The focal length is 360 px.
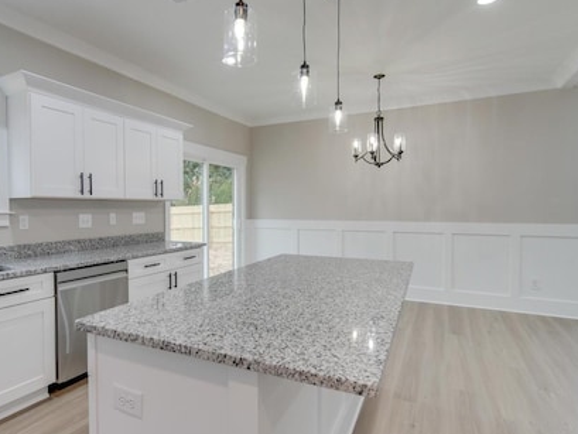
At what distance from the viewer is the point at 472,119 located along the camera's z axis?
4.73 m

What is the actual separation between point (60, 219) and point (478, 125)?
4790 mm

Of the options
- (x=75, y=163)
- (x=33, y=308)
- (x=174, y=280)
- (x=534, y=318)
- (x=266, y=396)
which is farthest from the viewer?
(x=534, y=318)

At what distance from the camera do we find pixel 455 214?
15.8 ft

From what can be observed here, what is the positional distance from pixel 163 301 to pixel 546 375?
9.87ft

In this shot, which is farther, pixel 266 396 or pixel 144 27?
pixel 144 27

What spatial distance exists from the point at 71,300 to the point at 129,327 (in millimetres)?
1597

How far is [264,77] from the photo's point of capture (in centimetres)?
399

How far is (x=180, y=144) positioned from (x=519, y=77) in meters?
3.87

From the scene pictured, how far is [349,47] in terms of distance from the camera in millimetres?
3338

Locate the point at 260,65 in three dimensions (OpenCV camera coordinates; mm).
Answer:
(-319, -1567, 3703)

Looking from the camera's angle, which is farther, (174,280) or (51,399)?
(174,280)

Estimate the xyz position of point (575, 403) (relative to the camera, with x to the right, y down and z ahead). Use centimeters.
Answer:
(186, 123, 256)

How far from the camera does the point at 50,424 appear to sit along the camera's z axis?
202 centimetres

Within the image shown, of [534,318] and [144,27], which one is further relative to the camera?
[534,318]

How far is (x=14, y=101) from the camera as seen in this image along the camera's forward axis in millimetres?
2460

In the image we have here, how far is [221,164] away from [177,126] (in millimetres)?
1446

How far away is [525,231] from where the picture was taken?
4530 millimetres

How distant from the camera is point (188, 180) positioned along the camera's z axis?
4.70 meters

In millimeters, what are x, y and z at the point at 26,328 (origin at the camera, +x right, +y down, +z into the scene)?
(-1681, 711, 2115)

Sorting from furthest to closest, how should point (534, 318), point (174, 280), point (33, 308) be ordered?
1. point (534, 318)
2. point (174, 280)
3. point (33, 308)

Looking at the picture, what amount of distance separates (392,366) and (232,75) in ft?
10.7

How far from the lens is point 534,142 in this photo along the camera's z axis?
4498 millimetres
